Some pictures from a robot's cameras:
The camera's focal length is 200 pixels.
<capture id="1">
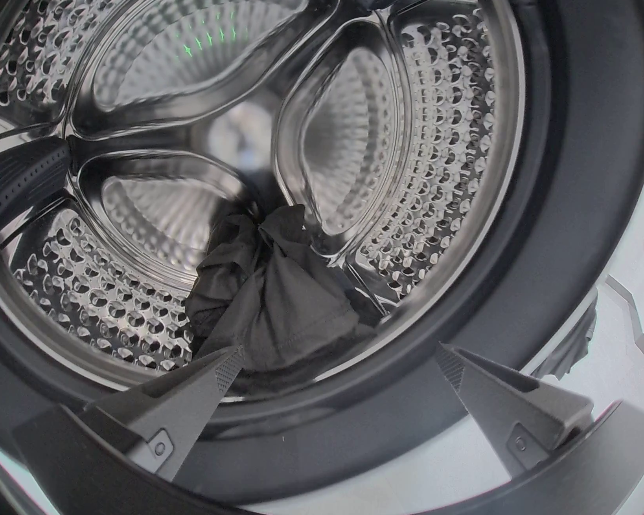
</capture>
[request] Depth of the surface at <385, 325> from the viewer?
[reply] Roughly 15.9 centimetres from the viewpoint.
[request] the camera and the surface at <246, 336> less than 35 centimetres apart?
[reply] yes
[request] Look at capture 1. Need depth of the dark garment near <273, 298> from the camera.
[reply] Estimated at 16.1 centimetres.
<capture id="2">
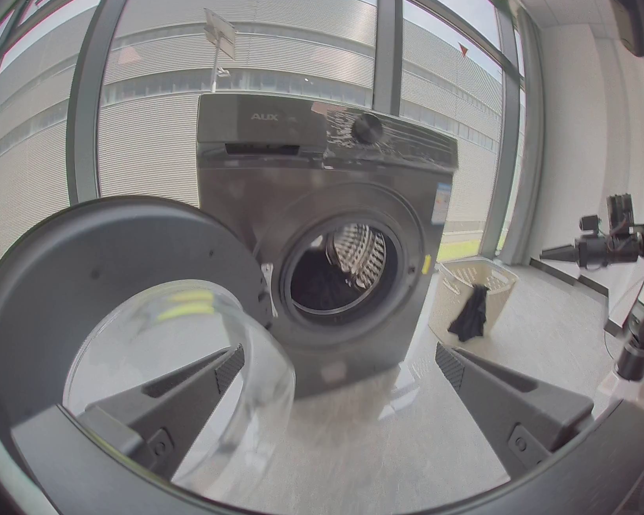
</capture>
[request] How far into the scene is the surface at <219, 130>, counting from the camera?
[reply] Looks like 26.4 centimetres.
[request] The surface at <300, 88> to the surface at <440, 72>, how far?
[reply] Looks like 100.1 centimetres.
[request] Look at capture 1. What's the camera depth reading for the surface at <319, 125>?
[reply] Around 23.4 centimetres.
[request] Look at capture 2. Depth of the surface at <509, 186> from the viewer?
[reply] 140.2 centimetres from the camera.
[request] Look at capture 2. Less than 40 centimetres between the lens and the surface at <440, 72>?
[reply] no
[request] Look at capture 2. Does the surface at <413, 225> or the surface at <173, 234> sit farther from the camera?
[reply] Farther: the surface at <413, 225>
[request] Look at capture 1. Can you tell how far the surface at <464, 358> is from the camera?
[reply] Its depth is about 7.1 centimetres.
